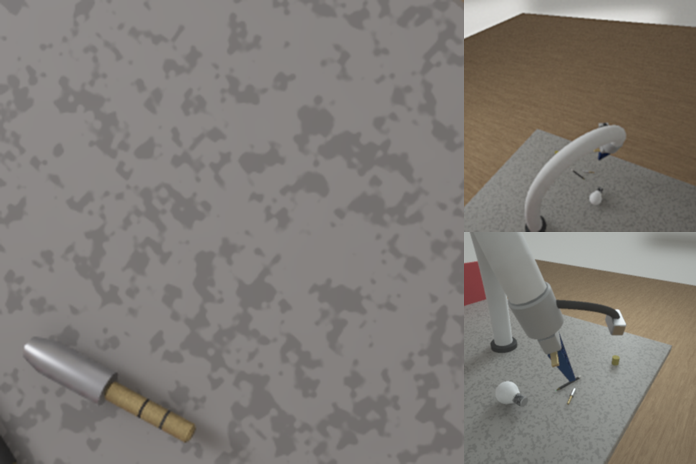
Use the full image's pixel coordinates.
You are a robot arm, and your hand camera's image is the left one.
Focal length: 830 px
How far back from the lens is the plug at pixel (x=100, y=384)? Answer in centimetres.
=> 25.0 cm
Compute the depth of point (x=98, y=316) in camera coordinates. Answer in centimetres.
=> 26.2 cm
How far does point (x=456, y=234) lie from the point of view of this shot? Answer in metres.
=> 0.235 m
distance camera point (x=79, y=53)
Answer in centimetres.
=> 26.1 cm
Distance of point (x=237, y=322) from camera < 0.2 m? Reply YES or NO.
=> NO
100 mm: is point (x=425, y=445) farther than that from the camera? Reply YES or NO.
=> YES
